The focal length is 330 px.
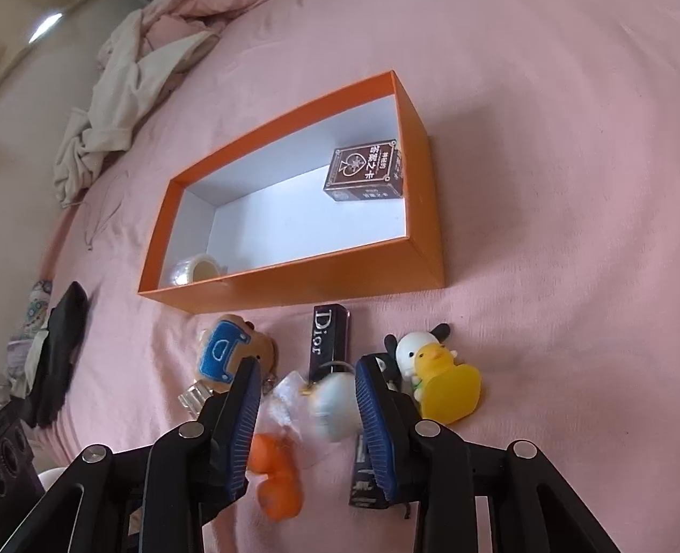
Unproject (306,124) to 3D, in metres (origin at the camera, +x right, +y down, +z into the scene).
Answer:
(-0.023, -0.114, 0.230)

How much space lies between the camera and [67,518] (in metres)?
0.038

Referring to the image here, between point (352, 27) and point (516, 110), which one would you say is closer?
point (516, 110)

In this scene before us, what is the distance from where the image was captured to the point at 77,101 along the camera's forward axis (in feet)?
2.548

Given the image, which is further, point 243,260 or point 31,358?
point 31,358

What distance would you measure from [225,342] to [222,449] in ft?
0.464

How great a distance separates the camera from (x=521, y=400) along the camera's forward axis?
0.138 meters

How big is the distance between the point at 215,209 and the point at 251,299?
0.164m

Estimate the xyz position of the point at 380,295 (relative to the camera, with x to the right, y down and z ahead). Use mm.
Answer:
(25, 11, 202)

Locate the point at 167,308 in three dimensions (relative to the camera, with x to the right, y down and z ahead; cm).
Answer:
(-18.2, 3.4, 31.7)

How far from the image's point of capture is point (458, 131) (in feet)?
0.705

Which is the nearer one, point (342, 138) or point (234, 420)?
point (234, 420)

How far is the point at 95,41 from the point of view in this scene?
2.620 ft

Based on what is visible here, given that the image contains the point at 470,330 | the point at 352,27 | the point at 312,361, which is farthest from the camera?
the point at 352,27

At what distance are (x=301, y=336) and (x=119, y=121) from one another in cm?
89.6

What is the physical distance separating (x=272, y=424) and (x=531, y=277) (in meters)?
0.178

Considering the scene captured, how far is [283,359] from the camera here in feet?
0.736

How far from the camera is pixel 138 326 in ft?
1.123

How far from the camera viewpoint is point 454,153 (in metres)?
0.211

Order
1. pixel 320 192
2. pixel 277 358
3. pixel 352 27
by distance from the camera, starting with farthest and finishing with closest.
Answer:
pixel 352 27
pixel 320 192
pixel 277 358

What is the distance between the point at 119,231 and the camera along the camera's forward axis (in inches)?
20.12

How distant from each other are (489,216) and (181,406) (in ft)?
0.943

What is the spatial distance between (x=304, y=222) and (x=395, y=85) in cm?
13.0
